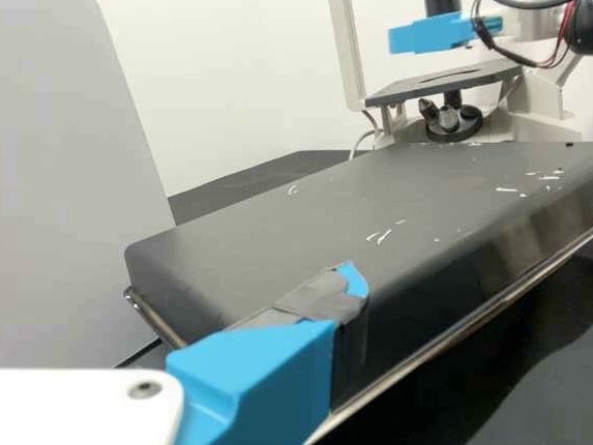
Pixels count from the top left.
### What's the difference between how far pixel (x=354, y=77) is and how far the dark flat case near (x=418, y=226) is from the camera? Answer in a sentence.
Pixel (x=354, y=77) is 35.6 cm farther back.

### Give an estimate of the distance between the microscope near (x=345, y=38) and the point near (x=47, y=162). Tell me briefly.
44.0 cm or so.

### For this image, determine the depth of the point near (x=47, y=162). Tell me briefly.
Around 39.0 cm.

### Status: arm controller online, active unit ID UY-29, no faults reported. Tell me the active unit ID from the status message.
The active unit ID is UY-29.

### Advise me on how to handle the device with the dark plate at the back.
Move it gently by its sturdy frame, and avoid knocking the plate or the small parts beneath it.

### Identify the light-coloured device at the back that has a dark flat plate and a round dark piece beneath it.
It looks like a microscope.

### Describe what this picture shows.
A blue gripper with grey tape on its tip is next to a long dark flat surface with white scuff marks, with a light-coloured device resembling a microscope and another blue part behind it.

